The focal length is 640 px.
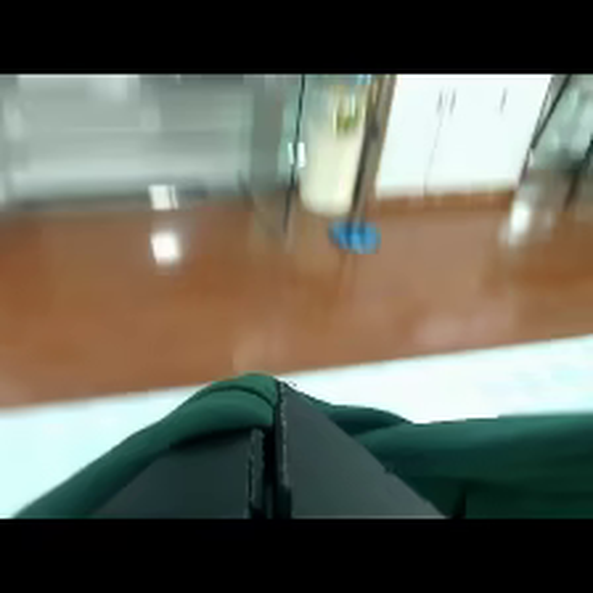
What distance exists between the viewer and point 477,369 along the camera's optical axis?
1032 mm

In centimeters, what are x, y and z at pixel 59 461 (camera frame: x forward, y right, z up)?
(81.4, -27.8, -19.9)

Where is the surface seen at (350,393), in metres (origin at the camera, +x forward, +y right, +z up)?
(0.958, 0.112, -0.130)

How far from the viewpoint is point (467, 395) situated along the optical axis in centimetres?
97.8

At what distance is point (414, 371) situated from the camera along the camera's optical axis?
3.320ft

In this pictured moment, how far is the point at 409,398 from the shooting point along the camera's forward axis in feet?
3.155

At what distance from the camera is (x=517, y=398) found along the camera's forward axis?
98.5 centimetres

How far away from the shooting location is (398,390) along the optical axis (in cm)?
97.3

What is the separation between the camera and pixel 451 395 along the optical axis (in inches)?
38.39

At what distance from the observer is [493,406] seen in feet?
3.169

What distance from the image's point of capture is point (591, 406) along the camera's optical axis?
38.70 inches
